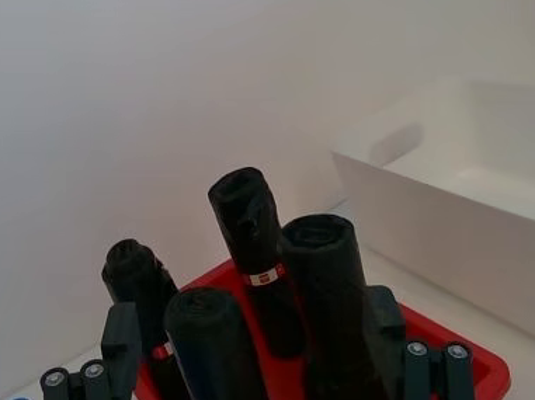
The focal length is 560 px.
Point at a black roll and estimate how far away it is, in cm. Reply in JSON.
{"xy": [205, 324], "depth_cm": 27.1}
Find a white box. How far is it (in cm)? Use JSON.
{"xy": [524, 195], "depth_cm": 56.2}
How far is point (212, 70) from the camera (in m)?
0.549
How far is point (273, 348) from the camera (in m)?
0.447
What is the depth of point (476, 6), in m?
0.715
